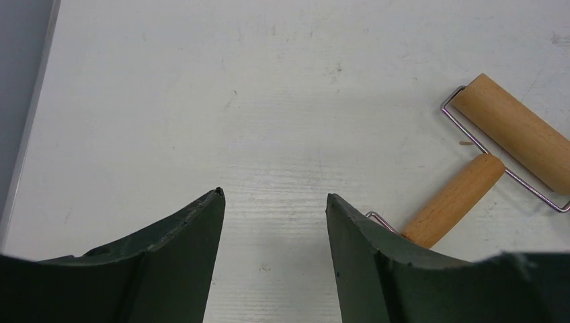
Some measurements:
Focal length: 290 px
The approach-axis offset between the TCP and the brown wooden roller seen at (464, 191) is 3.7 cm.
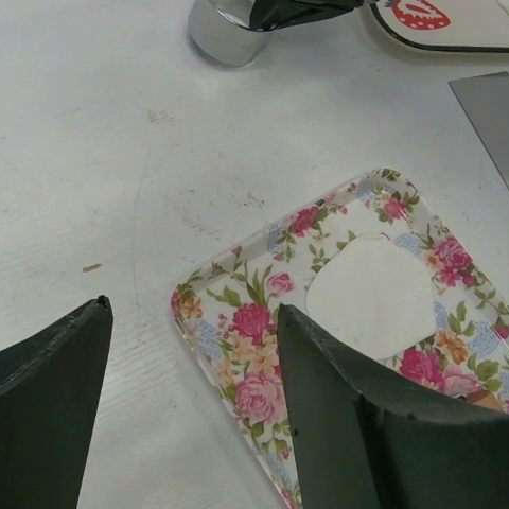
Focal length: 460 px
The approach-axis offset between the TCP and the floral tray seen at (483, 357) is 7.3 cm.
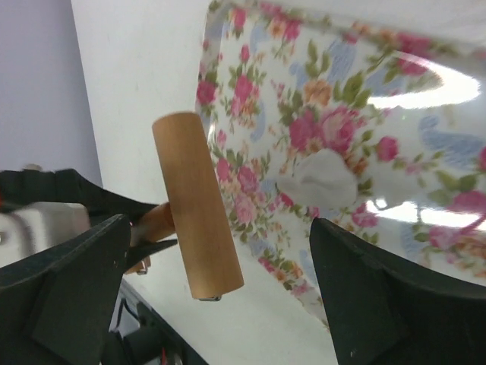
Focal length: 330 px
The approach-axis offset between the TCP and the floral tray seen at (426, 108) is 6.9 cm.
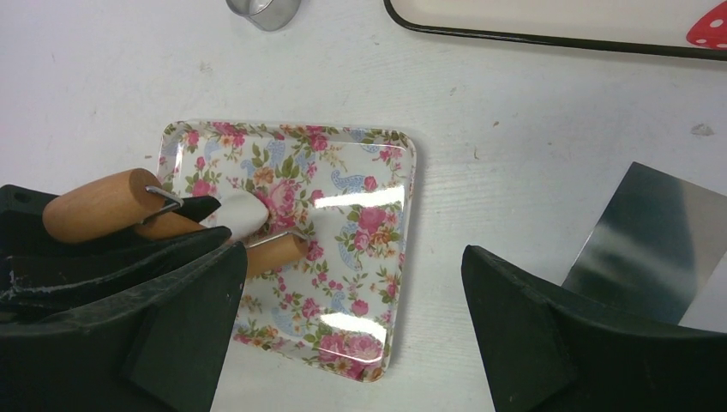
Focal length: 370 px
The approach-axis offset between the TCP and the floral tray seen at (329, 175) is 16.3 cm.
